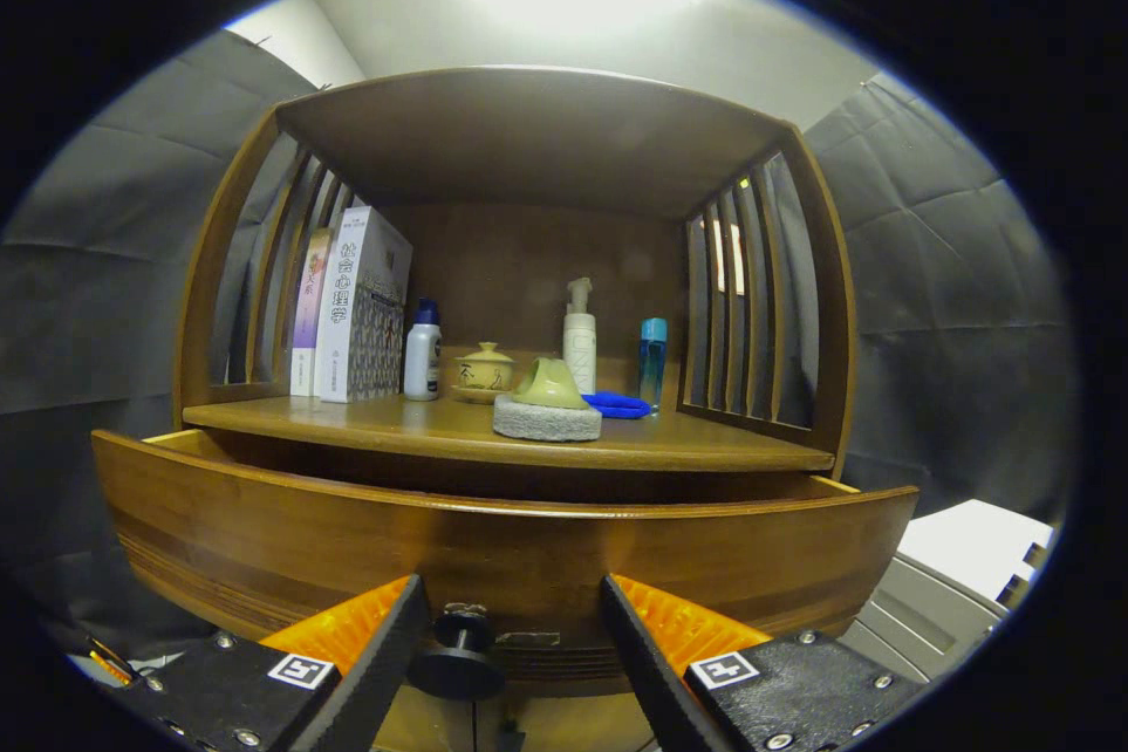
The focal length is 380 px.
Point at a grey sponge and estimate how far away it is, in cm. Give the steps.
Location: (521, 422)
Edges: (493, 412), (600, 431)
Span in pixels = √((600 - 493)² + (431 - 412)²) = 109 px
Actual span ≈ 7.4 cm
Depth = focal length · actual span / span in pixels = 380 · 7.4 / 109 = 25.8 cm
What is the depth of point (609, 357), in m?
0.57
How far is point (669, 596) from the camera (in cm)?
11.5
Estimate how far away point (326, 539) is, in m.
0.14
